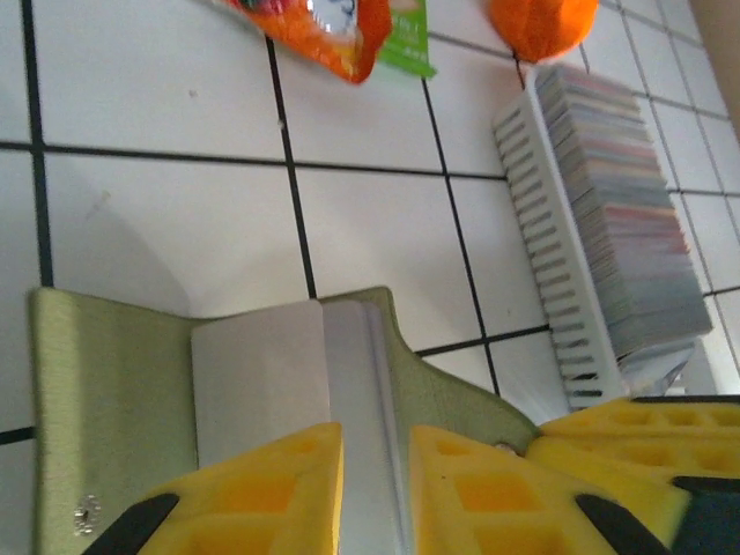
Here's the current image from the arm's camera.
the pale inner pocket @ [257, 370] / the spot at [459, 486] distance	100 mm
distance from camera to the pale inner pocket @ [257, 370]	155 mm
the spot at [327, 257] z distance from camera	216 mm
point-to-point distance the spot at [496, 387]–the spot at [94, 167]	218 mm
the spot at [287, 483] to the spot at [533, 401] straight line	224 mm
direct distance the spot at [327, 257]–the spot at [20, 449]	133 mm
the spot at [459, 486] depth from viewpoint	69 mm
